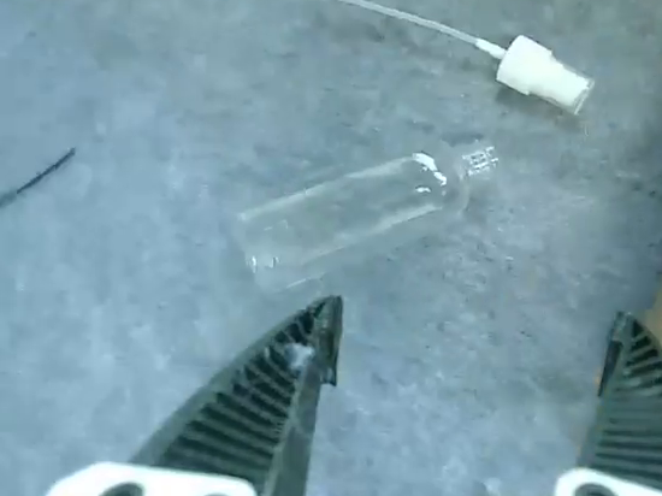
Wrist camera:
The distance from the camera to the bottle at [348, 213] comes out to 25cm.
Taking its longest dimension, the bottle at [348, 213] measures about 12cm.
